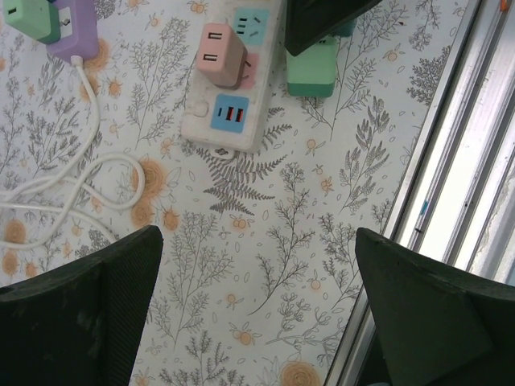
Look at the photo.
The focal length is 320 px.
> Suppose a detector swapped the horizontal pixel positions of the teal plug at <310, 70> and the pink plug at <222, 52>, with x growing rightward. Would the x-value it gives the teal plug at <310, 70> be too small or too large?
too small
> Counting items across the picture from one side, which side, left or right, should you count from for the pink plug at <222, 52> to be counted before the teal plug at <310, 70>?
left
